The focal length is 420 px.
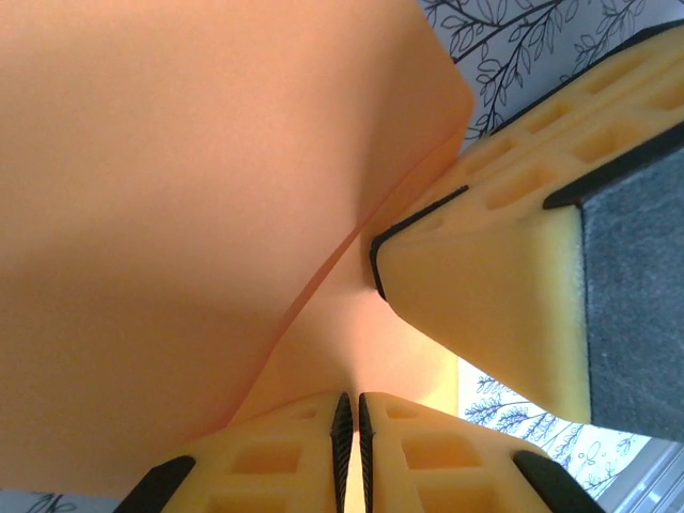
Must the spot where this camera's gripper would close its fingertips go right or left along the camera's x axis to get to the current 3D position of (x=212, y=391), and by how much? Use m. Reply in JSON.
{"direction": "left", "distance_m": 0.026}

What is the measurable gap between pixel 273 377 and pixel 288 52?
0.058 m

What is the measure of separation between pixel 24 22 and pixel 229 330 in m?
0.051

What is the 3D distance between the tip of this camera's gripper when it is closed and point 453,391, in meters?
0.032

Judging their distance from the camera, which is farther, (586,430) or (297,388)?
(586,430)

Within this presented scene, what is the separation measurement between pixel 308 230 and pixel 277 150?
0.050 feet

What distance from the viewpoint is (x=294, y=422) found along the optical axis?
0.073 m

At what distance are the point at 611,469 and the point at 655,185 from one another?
20.0cm

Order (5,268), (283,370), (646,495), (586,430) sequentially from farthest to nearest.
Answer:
(646,495) → (586,430) → (283,370) → (5,268)

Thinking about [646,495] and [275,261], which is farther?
[646,495]

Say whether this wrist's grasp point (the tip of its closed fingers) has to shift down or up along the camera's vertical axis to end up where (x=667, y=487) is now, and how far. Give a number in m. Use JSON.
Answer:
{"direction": "down", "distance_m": 0.101}

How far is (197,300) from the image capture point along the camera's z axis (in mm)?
69

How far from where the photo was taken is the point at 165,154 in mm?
61

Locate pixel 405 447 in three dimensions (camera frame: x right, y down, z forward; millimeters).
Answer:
(10, 31, 68)

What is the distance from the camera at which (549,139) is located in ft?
0.222

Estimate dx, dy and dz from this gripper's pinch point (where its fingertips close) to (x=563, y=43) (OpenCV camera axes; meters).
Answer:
(0.050, -0.085, 0.005)

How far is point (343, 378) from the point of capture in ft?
0.294

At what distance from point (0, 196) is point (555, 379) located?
0.257 feet

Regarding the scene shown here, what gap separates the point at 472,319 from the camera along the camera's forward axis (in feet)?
0.214

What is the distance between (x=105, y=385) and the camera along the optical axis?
0.065 meters

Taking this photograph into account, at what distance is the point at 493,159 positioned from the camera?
0.082m

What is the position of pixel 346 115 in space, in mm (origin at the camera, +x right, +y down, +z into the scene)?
(0, -25, 75)

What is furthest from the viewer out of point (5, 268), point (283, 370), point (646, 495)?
point (646, 495)

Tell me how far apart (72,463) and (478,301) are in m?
0.070

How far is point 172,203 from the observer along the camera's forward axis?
0.063 metres

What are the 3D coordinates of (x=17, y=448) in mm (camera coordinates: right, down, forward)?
(-49, 29, 62)
